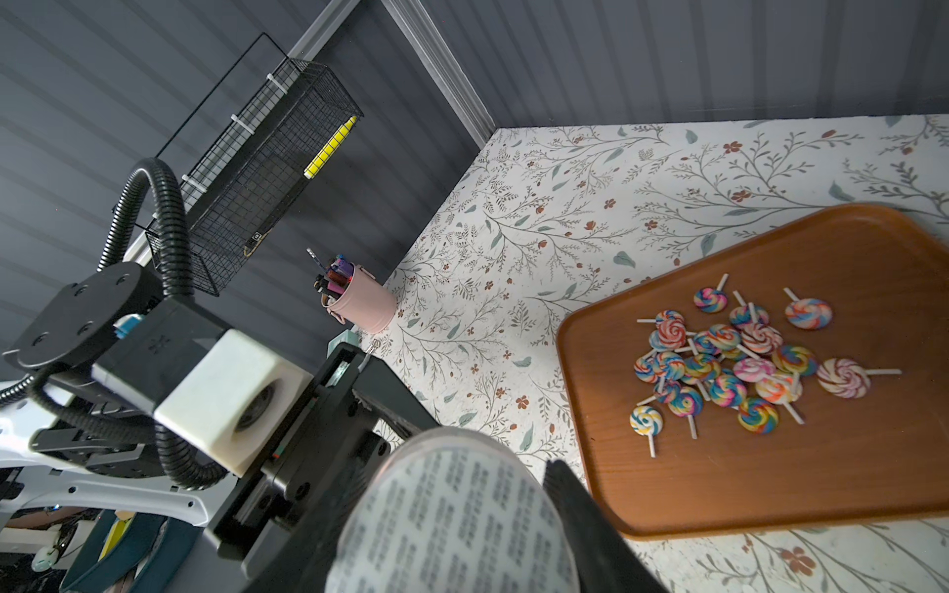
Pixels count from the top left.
Left/right offset of the brown tray at 846,462 with respect to the end effector, in m? Use signs: + is left.
-0.269
Would moving the gripper 0.06 m in its pointing direction leave it still before the brown tray at 846,462?
yep
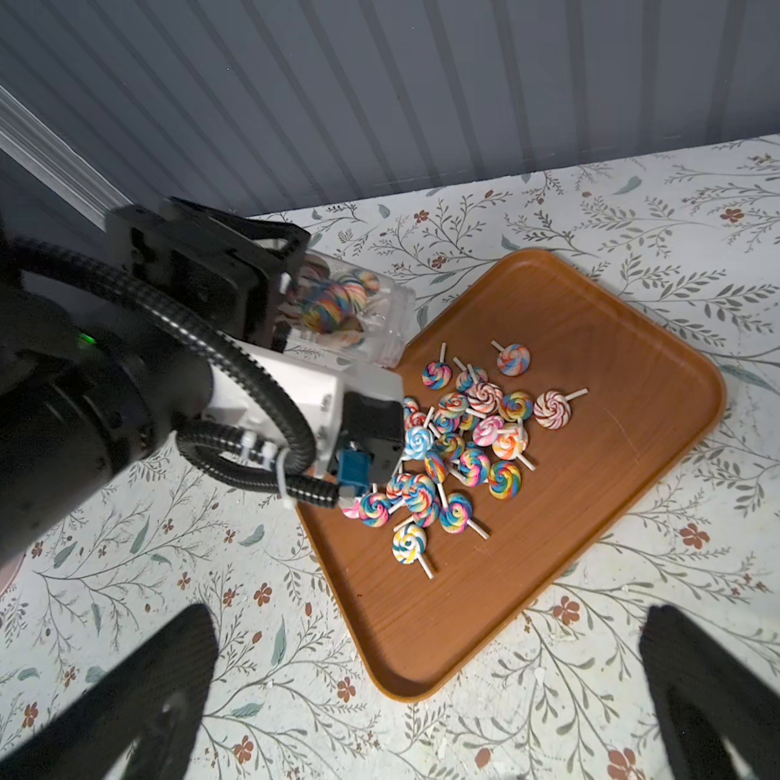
Left/right offset of the tray at 608,325 with respect to the end effector, in m? Use signs: + is left.
-0.135
Would moving the gripper 0.6 m in its pointing direction leave it still before the tray at 608,325?
nope
